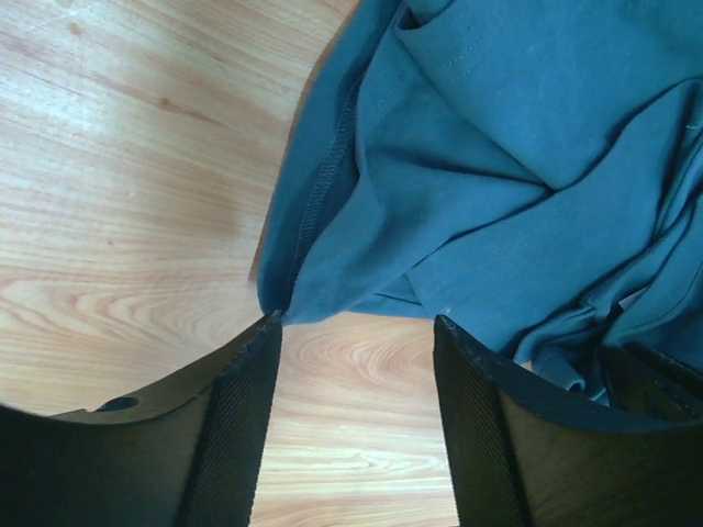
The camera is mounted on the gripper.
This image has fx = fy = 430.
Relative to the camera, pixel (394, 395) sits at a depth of two hundred fifty-seven millimetres.
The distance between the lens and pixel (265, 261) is one hundred seventy-five millimetres.
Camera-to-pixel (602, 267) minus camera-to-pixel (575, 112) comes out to fifty-two millimetres.
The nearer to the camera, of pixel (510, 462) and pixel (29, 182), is pixel (510, 462).
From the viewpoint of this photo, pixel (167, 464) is sixty-one millimetres away.
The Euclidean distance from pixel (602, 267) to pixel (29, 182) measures two hundred sixty-two millimetres.
